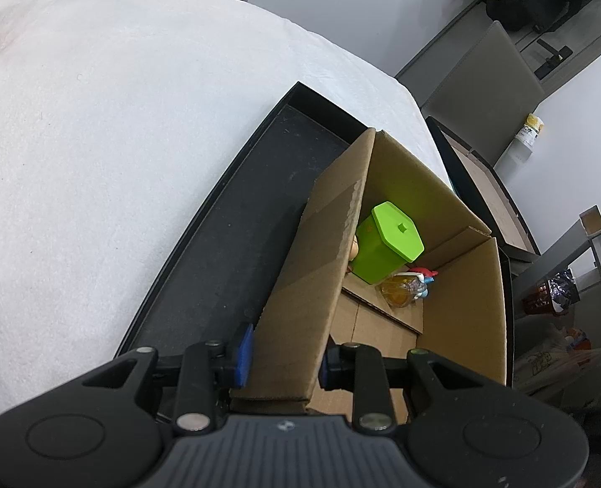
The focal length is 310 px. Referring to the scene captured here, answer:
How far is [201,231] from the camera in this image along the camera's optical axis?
20.9 centimetres

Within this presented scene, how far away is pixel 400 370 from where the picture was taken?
9.1 centimetres

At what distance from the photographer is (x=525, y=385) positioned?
529mm

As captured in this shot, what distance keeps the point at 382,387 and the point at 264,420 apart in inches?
1.25

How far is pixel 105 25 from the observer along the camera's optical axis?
260 millimetres

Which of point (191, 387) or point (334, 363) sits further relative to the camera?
point (334, 363)

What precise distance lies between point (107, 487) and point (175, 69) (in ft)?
1.160

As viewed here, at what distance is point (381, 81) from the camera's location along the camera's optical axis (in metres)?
0.573

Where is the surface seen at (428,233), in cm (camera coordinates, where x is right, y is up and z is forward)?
(11.4, 1.0, 26.1)

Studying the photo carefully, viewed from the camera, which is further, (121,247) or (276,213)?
(276,213)

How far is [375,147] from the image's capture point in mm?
212

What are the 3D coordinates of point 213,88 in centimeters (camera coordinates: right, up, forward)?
(-9.0, 16.8, 29.4)

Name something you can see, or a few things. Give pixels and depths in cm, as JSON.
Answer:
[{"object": "amber-coloured figurine", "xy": [406, 287], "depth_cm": 23.5}]

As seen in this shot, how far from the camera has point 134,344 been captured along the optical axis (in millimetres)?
152

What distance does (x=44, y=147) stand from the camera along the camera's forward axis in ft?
0.549

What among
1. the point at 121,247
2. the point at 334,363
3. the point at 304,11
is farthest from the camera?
the point at 304,11

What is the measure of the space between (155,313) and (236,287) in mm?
58

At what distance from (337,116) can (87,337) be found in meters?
0.325
